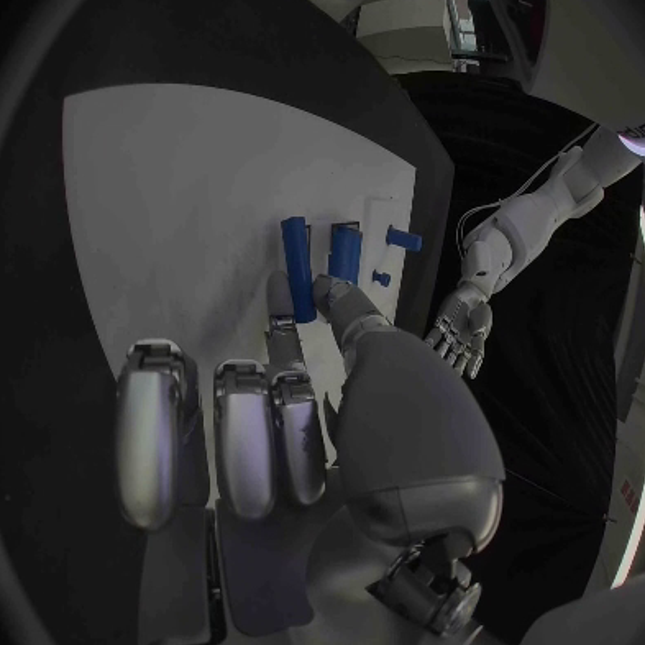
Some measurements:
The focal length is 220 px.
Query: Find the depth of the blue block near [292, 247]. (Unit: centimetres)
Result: ~13.3 cm
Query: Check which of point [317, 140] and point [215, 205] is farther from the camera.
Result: point [317, 140]
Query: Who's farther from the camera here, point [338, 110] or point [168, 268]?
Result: point [338, 110]
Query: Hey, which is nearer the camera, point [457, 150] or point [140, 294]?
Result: point [140, 294]
